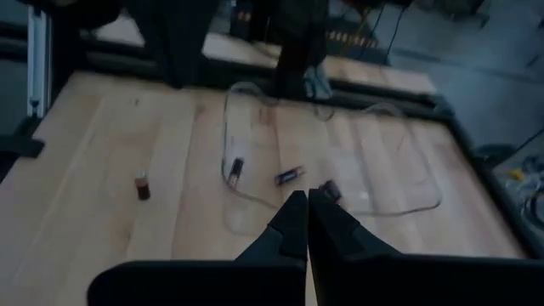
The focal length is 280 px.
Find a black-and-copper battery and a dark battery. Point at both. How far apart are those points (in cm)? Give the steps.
Black-and-copper battery: at (284, 178), depth: about 39.7 cm
Dark battery: at (235, 173), depth: about 39.1 cm
Difference in the image plane: about 7.0 cm
Depth difference = 39.7 - 39.1 = 0.6 cm
Distance = sqrt(difference in the image plane^2 + depth difference^2) = sqrt(7.0^2 + 0.6^2) = 7.0 cm
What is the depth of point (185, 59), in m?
0.158
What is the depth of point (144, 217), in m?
0.325
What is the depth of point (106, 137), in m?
0.380
